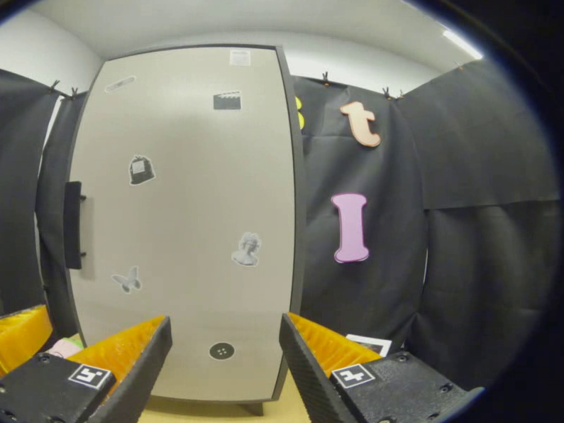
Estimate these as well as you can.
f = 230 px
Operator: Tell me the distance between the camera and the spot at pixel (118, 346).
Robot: The depth of the spot at pixel (118, 346) is 71 mm.
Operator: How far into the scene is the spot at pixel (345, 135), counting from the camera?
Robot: Measured from the camera, the spot at pixel (345, 135) is 981 mm away.
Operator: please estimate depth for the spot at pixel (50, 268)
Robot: From the lens, the spot at pixel (50, 268) is about 520 mm away.
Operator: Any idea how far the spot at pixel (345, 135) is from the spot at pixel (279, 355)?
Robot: The spot at pixel (345, 135) and the spot at pixel (279, 355) are 995 mm apart.
